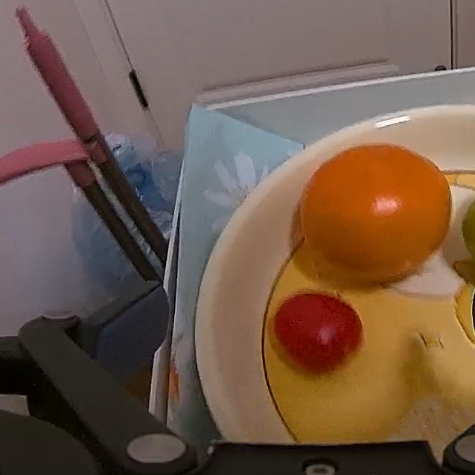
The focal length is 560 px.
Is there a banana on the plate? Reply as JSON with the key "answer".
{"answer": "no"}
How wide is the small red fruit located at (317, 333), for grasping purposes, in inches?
1.3
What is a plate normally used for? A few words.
holding or serving food
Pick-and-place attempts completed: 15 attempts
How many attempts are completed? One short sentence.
15 attempts have been completed.
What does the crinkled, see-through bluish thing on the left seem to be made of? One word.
Plastic
